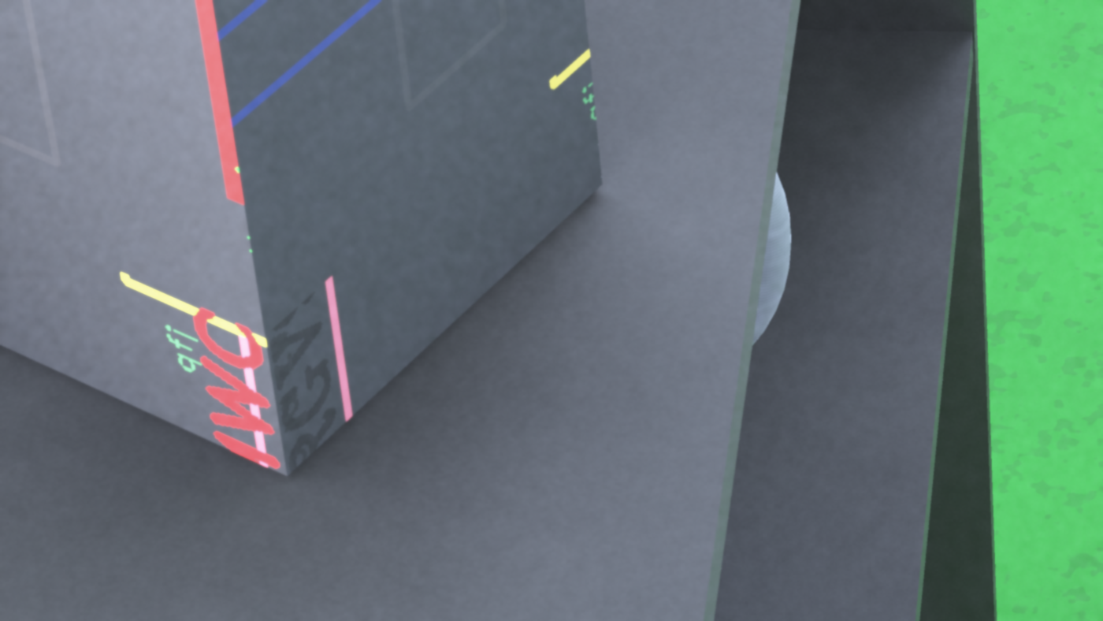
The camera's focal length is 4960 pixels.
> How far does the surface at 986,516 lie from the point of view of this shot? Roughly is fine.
110 cm
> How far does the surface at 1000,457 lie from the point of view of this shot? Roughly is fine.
126 cm
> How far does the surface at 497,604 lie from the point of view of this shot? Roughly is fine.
56 cm
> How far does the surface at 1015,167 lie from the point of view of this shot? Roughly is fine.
135 cm
